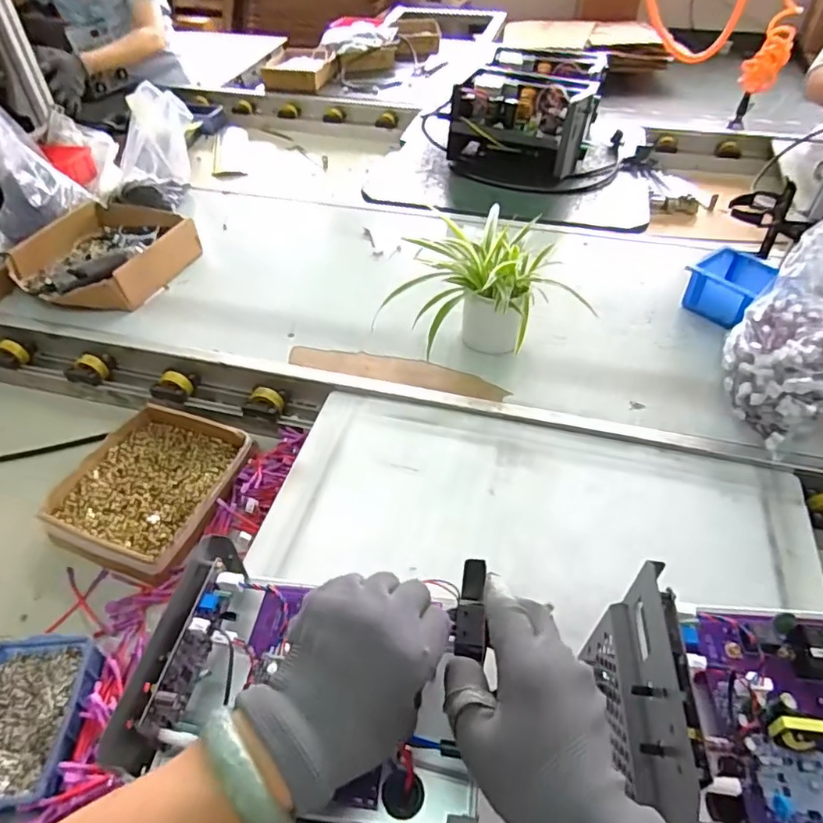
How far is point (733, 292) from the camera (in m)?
0.849
